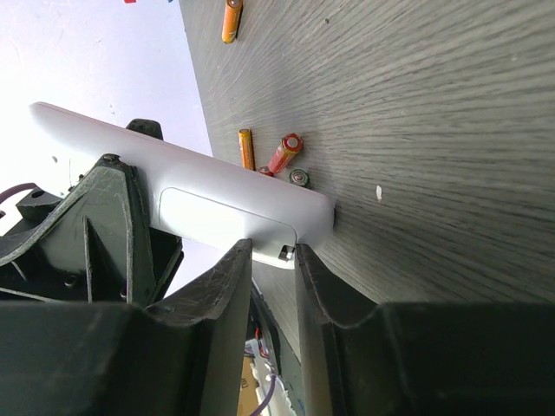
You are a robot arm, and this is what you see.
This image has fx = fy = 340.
Along the tool axis, the red-orange battery near <291, 143> sits beyond the tool tip by 5 cm.
Seen from the wrist camera, the red-orange battery near <291, 143> is offset from the fingertips by 1 cm to the right.
